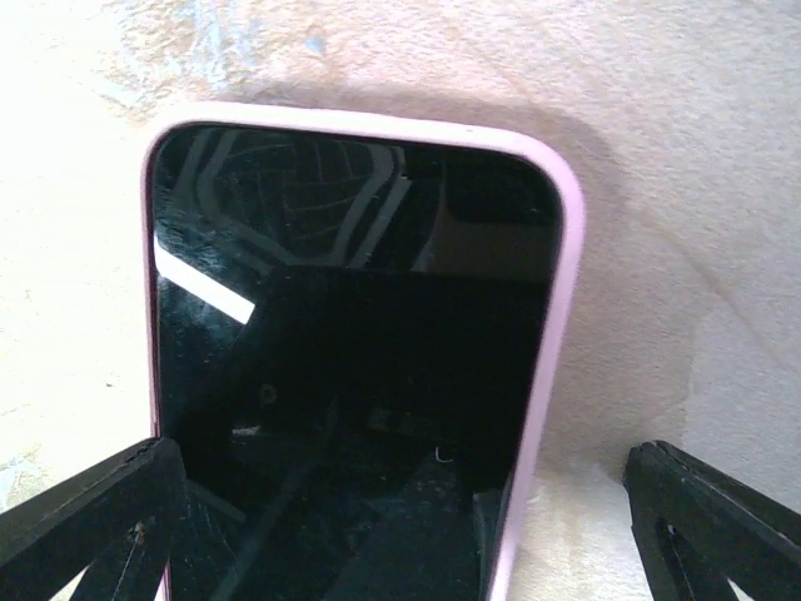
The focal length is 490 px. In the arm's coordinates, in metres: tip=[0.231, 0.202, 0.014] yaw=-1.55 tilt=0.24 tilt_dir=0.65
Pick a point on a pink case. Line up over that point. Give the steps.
Pink case: pixel (304, 119)
Where the gripper would land: (404, 465)
Error right in the picture ≈ -0.017 m
Error up in the picture ≈ 0.064 m
Picture right, in the arm's axes = (cos(yaw), sin(yaw)) = (cos(-1.55), sin(-1.55)) = (0.021, -1.000)
Picture up, in the arm's axes = (-sin(yaw), cos(yaw)) = (1.000, 0.021)
Move = error right · picture right + error up · picture up = -0.017 · (0.021, -1.000) + 0.064 · (1.000, 0.021) = (0.064, 0.018) m
New position = tip + move = (0.231, 0.202) + (0.064, 0.018) = (0.295, 0.220) m
Length of the move = √(0.064² + 0.018²) = 0.066 m
Lined up before moving (within 0.02 m)? 0.066 ≥ 0.02, so no
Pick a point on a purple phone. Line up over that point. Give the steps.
Purple phone: pixel (363, 274)
Where the gripper would land: (404, 465)
Error right in the picture ≈ -0.006 m
Error up in the picture ≈ 0.038 m
Picture right, in the arm's axes = (cos(yaw), sin(yaw)) = (cos(-1.55), sin(-1.55)) = (0.021, -1.000)
Picture up, in the arm's axes = (-sin(yaw), cos(yaw)) = (1.000, 0.021)
Move = error right · picture right + error up · picture up = -0.006 · (0.021, -1.000) + 0.038 · (1.000, 0.021) = (0.038, 0.007) m
New position = tip + move = (0.231, 0.202) + (0.038, 0.007) = (0.269, 0.209) m
Length of the move = √(0.038² + 0.007²) = 0.039 m
Lined up before moving (within 0.02 m)? 0.039 ≥ 0.02, so no
